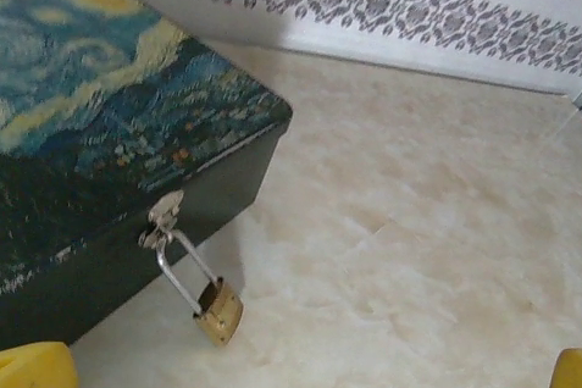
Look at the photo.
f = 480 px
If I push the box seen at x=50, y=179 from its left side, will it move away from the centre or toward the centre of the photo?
toward the centre
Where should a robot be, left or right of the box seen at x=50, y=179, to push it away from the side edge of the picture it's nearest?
left
